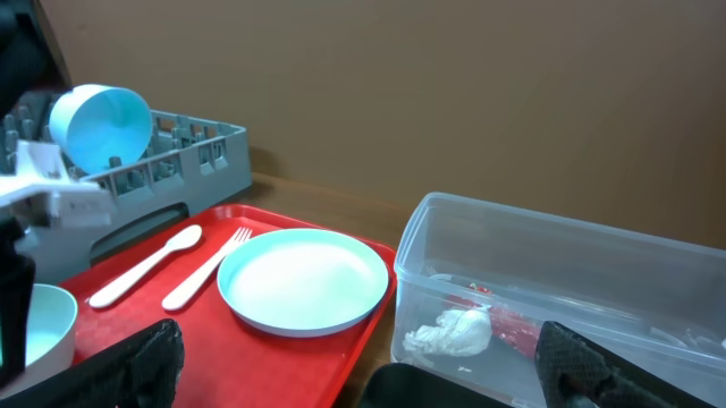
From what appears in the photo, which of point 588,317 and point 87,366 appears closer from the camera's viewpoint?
point 87,366

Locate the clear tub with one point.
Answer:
(590, 266)

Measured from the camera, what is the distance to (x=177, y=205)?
51.5cm

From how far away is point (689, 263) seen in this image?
36.2 cm

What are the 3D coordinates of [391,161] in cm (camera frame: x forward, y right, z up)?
(61.3, 5.3, 6.8)

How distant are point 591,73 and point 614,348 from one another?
37.0 cm

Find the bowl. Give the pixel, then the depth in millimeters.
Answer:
(102, 125), 467 millimeters

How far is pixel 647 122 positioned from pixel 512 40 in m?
0.202

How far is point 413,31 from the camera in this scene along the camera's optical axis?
1.722 feet

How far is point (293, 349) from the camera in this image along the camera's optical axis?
0.325m

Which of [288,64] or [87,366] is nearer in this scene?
[87,366]

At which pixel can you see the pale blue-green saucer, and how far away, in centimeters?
[303,280], 41.4 centimeters

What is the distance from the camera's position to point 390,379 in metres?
0.264

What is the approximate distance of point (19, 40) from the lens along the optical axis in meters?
0.153

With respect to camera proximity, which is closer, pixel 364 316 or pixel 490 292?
pixel 364 316

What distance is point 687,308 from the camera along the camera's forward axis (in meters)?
0.382

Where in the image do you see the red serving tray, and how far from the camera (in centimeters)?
(294, 363), 31.3 centimeters

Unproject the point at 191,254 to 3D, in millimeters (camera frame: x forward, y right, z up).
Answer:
(443, -204, -63)

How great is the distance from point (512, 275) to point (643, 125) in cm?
26.6

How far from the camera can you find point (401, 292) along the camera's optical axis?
0.947 ft

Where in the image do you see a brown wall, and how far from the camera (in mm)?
[396,102], 573 mm

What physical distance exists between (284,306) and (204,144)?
0.299 m
